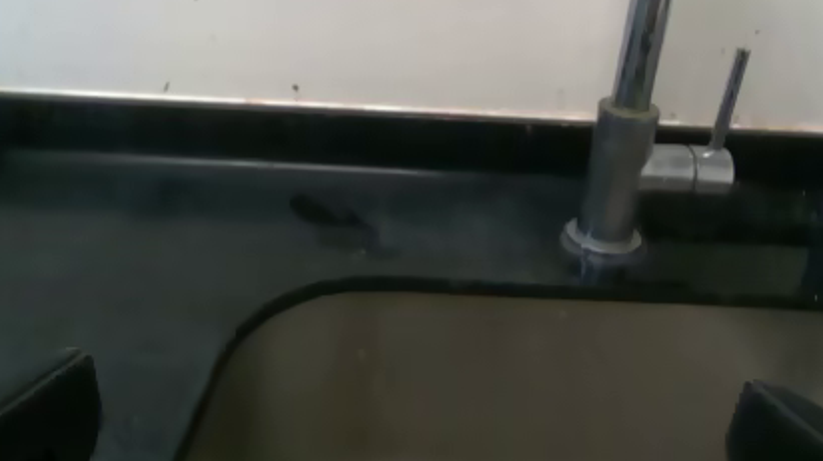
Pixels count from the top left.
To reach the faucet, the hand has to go right.
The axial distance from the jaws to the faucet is 28.8 cm.
